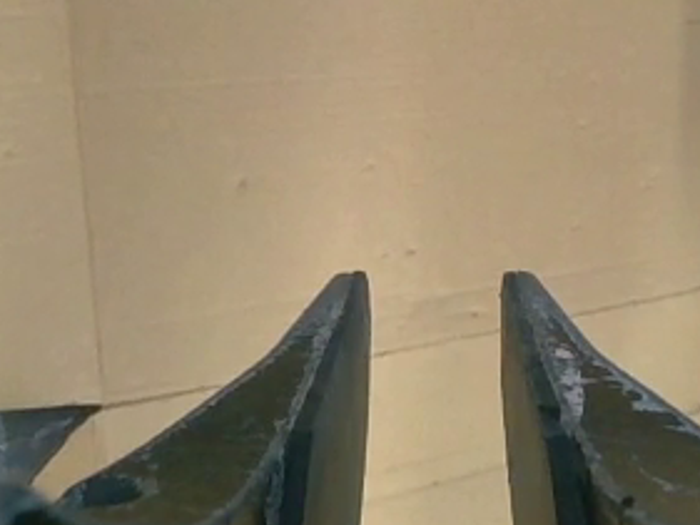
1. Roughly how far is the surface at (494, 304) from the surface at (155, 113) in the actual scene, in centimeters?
Close to 14.7 centimeters.
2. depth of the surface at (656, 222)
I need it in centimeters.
39.4 centimeters from the camera.
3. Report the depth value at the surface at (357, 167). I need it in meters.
Roughly 0.336 meters.
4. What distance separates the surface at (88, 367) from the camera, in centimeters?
It's 31.6 centimeters away.
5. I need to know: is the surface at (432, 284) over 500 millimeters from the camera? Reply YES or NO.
NO
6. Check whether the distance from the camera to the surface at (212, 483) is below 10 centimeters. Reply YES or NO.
YES
